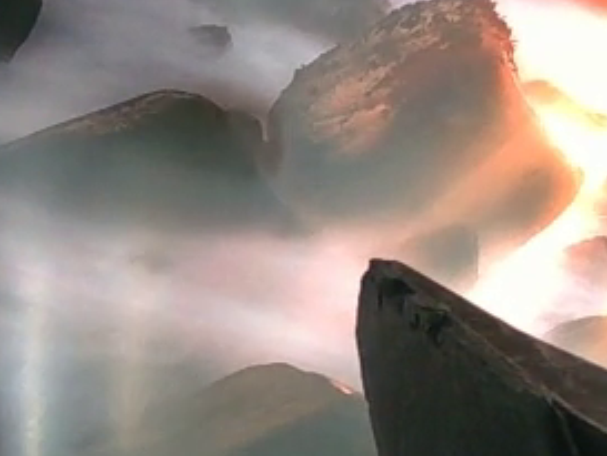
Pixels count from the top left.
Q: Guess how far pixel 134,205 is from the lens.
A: 160 mm
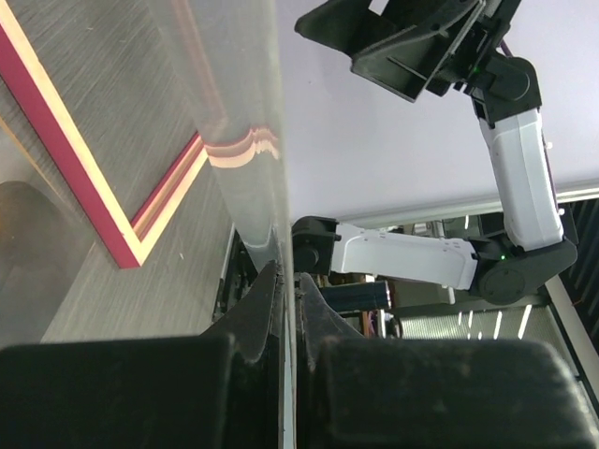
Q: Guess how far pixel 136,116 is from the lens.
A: 401 mm
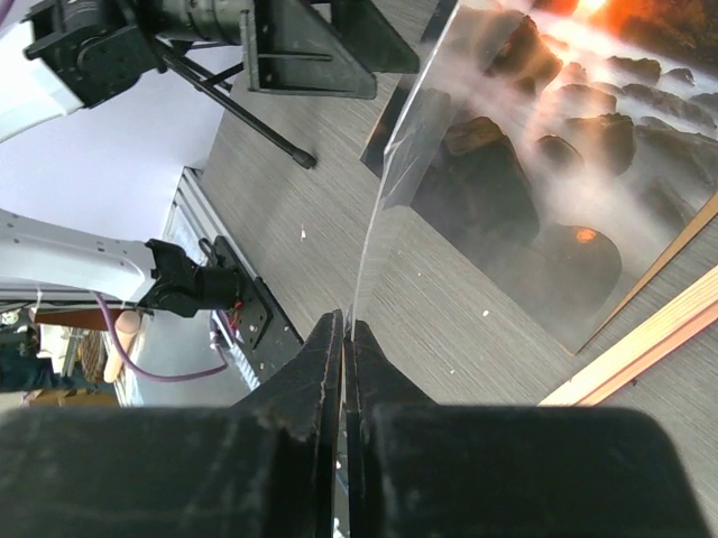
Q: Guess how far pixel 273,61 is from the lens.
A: 321 mm
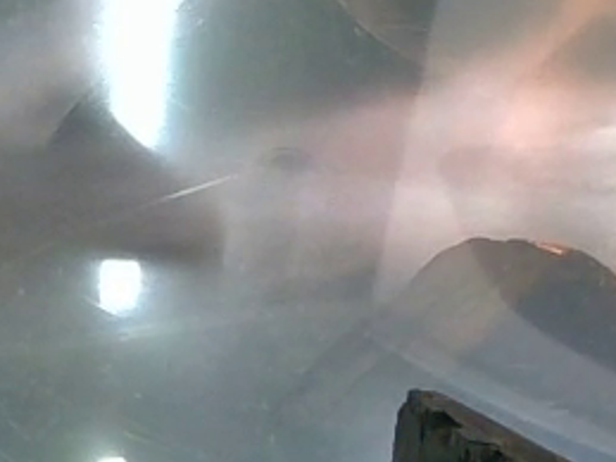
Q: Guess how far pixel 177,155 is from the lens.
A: 160 mm
